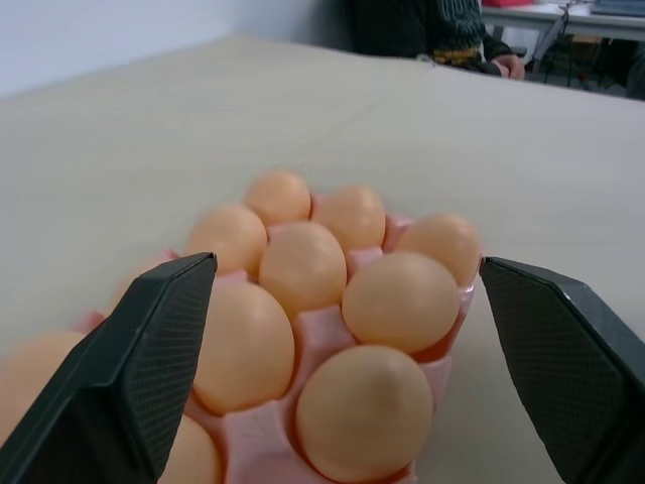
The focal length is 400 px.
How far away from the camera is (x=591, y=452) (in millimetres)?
63

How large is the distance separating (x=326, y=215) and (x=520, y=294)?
0.431ft

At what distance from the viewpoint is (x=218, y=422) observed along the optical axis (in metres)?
0.124

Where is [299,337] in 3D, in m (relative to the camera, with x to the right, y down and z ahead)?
(-0.008, 0.033, 0.143)

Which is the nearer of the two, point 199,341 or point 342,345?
point 199,341

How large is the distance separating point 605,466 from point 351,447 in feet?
0.217

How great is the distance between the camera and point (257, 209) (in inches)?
8.00

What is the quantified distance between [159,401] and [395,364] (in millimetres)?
77

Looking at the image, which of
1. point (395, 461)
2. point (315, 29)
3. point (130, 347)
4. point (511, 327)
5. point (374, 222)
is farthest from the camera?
point (315, 29)

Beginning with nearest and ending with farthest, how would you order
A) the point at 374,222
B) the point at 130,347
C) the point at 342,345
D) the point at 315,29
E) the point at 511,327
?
the point at 130,347 → the point at 511,327 → the point at 342,345 → the point at 374,222 → the point at 315,29

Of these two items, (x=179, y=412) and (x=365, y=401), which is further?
(x=365, y=401)

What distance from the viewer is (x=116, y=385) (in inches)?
2.20

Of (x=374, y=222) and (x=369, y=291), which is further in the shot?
(x=374, y=222)

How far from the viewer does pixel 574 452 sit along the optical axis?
0.067 meters

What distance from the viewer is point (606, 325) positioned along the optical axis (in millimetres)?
65

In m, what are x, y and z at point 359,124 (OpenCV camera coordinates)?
(0.038, -0.125, 0.412)

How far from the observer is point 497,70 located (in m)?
0.869

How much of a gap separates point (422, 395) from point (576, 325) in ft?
0.203

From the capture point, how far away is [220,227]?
0.602 feet

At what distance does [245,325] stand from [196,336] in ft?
0.179

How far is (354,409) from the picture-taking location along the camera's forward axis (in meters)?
0.115

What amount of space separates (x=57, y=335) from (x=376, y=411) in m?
0.109

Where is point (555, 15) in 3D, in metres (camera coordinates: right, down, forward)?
(0.660, -0.653, 1.115)
